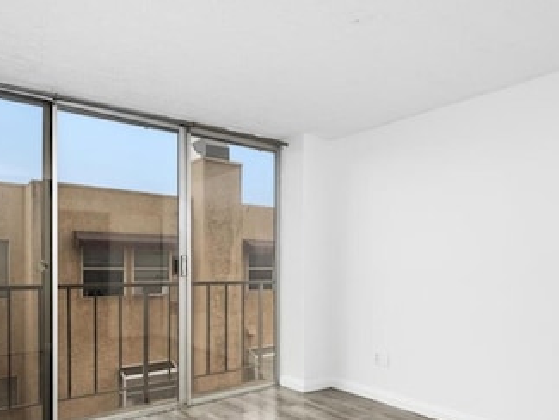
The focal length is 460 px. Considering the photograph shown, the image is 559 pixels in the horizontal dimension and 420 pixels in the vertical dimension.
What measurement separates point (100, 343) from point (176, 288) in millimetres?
752

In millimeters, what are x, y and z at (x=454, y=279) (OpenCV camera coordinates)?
(1303, 519, 3225)

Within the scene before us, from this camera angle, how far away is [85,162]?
142 inches

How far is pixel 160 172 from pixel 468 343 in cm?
273

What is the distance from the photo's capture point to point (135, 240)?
3761 millimetres

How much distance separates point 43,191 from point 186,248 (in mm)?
1069

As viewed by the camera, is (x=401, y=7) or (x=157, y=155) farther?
(x=157, y=155)

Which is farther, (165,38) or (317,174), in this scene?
(317,174)

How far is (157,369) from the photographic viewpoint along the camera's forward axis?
3801mm

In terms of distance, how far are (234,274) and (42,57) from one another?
2236 mm

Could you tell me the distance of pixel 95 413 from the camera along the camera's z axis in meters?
3.45

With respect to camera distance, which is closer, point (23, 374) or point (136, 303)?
point (23, 374)

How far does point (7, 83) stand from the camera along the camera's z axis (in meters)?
3.30

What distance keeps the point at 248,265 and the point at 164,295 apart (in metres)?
0.91

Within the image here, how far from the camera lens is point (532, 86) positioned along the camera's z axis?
2.94 metres

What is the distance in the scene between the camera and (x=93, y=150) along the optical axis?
367cm

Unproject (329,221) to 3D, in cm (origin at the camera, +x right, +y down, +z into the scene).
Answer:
(50, 13, 442)

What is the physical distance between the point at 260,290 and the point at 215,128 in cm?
154

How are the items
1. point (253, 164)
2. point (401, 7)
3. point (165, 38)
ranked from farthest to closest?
1. point (253, 164)
2. point (165, 38)
3. point (401, 7)

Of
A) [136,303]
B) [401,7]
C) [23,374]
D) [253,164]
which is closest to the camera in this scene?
[401,7]

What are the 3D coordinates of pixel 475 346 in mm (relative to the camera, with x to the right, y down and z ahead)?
(1396, 971, 3023)

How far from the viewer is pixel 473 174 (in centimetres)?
321

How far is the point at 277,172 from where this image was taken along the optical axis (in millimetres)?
4627
